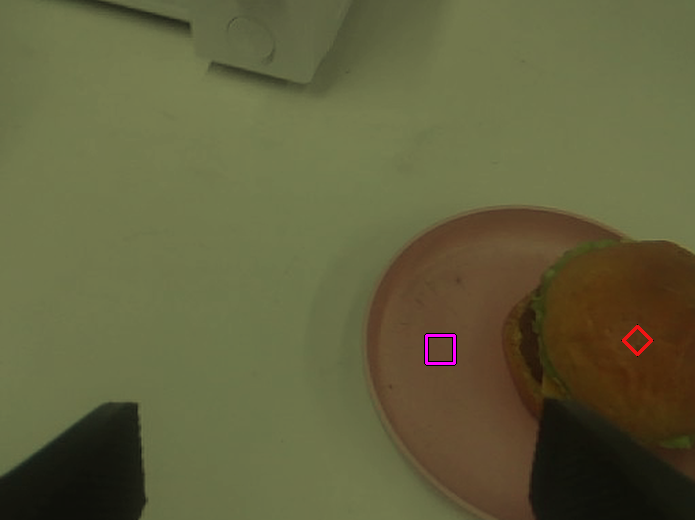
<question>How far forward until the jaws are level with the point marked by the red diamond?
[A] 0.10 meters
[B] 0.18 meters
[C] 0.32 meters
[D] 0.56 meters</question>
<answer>[B] 0.18 meters</answer>
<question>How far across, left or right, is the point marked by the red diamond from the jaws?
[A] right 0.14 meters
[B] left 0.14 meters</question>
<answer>[A] right 0.14 meters</answer>
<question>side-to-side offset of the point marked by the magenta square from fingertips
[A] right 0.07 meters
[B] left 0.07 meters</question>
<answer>[A] right 0.07 meters</answer>
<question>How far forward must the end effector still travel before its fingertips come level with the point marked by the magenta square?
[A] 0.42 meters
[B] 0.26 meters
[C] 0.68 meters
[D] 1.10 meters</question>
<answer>[B] 0.26 meters</answer>
